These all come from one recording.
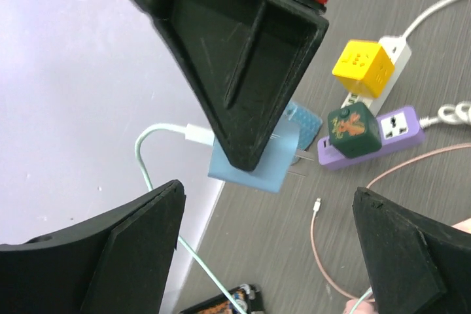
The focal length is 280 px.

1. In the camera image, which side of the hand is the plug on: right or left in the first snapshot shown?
Right
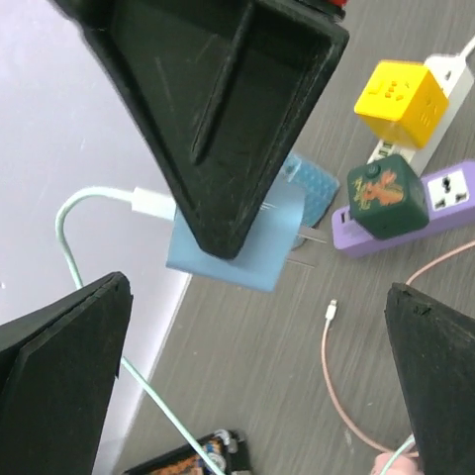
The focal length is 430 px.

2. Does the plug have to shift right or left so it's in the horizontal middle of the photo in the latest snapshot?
Left
